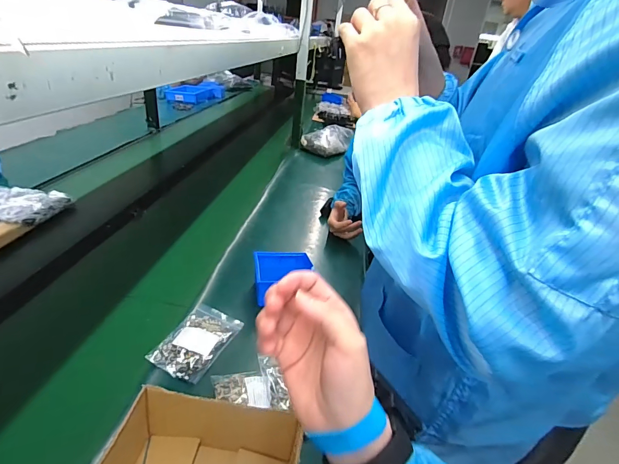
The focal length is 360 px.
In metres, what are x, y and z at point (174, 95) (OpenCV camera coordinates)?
(-0.919, -0.930, 2.443)

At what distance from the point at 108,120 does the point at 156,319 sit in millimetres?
1745

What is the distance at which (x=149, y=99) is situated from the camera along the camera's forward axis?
170.6cm

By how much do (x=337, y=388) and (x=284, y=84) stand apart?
106.30 inches

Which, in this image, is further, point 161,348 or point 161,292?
point 161,292

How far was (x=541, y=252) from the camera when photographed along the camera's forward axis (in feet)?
0.714

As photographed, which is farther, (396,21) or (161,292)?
(161,292)

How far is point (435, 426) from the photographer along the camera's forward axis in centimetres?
42.6

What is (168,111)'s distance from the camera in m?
2.315

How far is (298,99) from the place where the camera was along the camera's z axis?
162.6 centimetres

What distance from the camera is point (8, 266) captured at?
0.879 metres

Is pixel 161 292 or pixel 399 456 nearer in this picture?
pixel 399 456

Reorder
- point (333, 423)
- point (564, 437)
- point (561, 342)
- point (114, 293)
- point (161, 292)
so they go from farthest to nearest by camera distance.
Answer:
point (114, 293), point (564, 437), point (161, 292), point (333, 423), point (561, 342)

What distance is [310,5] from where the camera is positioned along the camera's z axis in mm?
1432

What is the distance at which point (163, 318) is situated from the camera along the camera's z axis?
697 millimetres

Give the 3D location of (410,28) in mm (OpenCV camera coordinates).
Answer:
(96, -194, 342)

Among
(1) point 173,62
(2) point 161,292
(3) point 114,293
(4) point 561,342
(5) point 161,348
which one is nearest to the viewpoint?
(4) point 561,342

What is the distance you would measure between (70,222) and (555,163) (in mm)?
1193

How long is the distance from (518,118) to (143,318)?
669 mm

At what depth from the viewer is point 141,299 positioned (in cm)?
70.0

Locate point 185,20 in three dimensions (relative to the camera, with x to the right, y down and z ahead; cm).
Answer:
(-43.8, -74.5, 126.3)

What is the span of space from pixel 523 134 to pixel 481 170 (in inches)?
1.86

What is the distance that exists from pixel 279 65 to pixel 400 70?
2.525 meters
